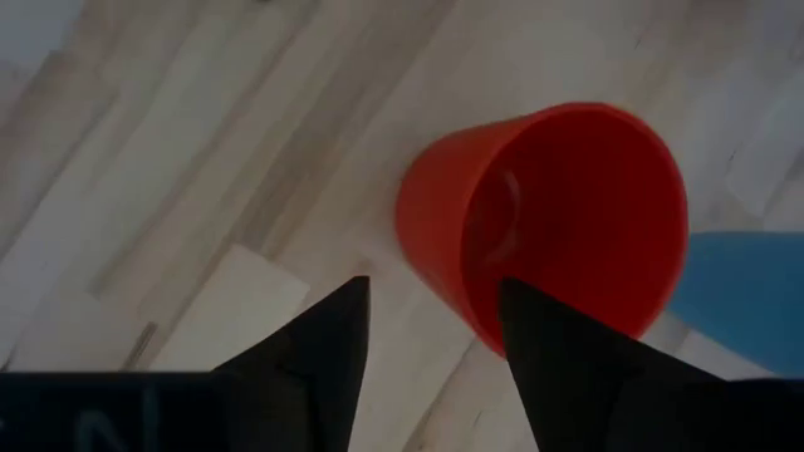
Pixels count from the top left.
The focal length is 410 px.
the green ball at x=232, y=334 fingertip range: No green ball in view.
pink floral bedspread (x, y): Not in the image.
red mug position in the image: x=552, y=226
